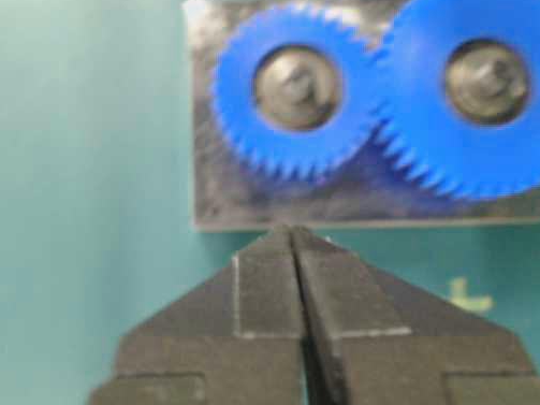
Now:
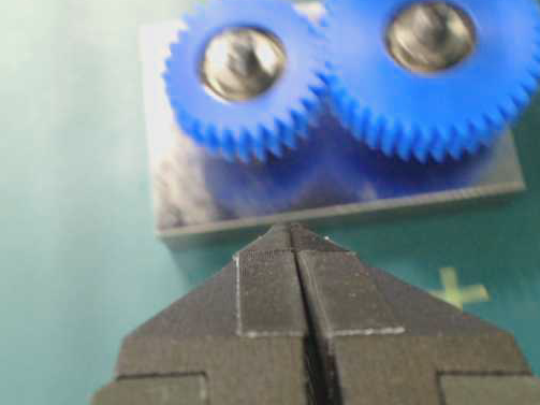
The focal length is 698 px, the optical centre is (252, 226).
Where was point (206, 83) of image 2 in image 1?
[258, 105]
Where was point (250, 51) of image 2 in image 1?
[309, 84]
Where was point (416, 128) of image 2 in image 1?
[459, 182]
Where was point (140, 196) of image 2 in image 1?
[174, 175]
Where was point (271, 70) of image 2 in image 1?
[326, 101]
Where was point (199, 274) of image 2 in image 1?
[227, 260]
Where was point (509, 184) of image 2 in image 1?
[531, 218]
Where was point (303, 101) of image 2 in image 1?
[354, 138]
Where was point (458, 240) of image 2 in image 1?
[474, 255]
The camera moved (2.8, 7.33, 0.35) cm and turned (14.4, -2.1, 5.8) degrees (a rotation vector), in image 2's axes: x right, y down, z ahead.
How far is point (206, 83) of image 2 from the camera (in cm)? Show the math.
In image 1: (258, 105)
Lens distortion: small
Without the rotation = (258, 105) rotated by (-14.4, 2.1, -5.8) degrees = (280, 280)
Shift in y = 280 - 83 = 197 px
Pixels from centre = 280 - 226 = 54 px
Depth = (focal length · move down - pixels from centre · move ahead) / shift = (698 · 7.33 - 54 · 0.35) / 197 = (5116.34 - 18.9) / 197 = 5097.44 / 197 = 25.9 cm
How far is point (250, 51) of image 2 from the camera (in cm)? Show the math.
In image 1: (309, 84)
Lens distortion: small
Without the rotation = (309, 84) rotated by (-14.4, 2.1, -5.8) degrees = (328, 255)
Shift in y = 255 - 51 = 204 px
Pixels from centre = 255 - 226 = 29 px
Depth = (focal length · move down - pixels from centre · move ahead) / shift = (698 · 7.33 - 29 · 0.35) / 204 = (5116.34 - 10.15) / 204 = 5106.19 / 204 = 25.0 cm
